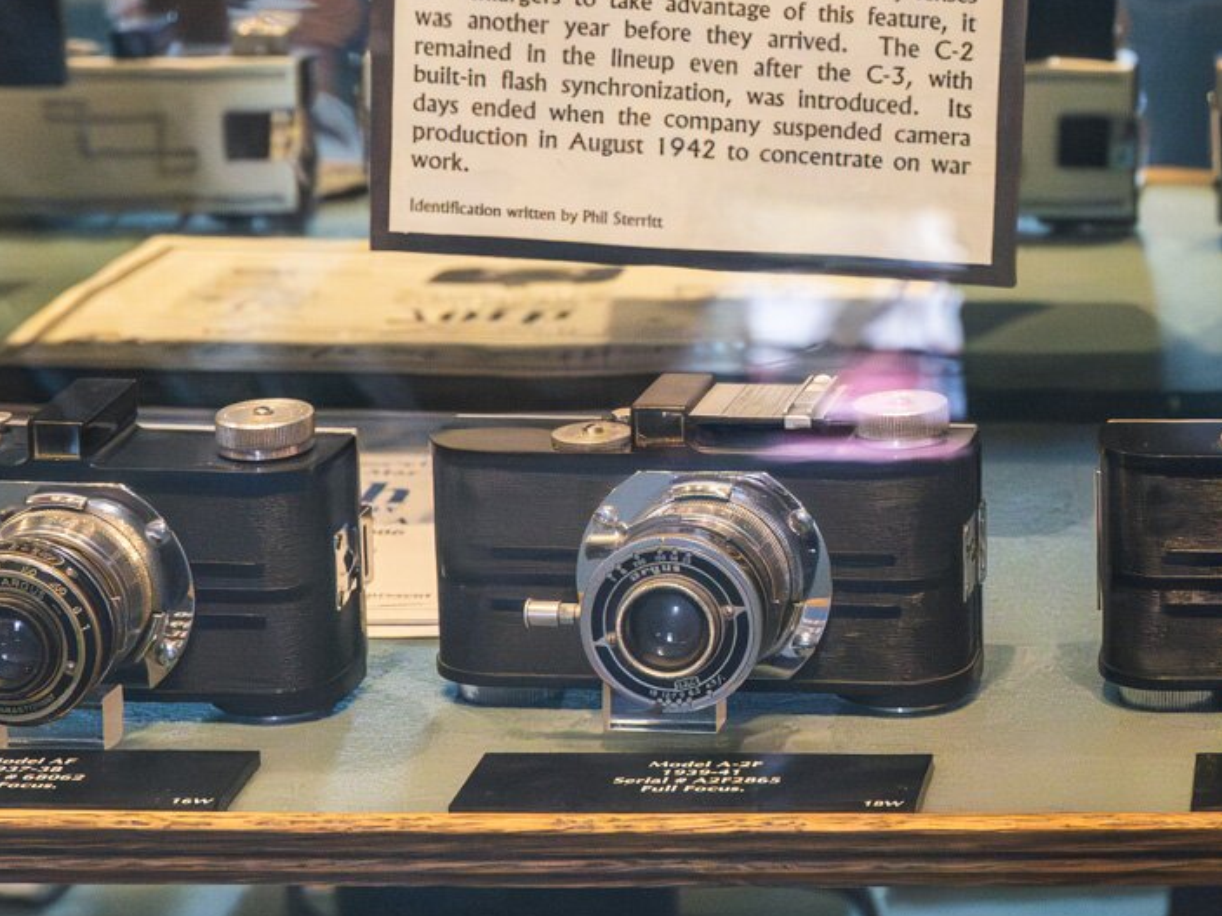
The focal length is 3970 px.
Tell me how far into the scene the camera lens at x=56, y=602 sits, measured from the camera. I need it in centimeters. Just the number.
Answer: 90.2
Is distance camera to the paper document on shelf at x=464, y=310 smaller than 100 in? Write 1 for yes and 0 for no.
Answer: 1
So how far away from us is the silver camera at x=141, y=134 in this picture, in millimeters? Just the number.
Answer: 1192
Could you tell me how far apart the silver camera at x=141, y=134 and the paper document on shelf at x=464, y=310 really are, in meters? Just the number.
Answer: 0.115
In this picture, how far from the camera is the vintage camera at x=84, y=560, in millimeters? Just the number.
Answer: 906
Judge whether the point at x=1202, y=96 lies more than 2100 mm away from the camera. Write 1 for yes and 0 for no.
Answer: 0
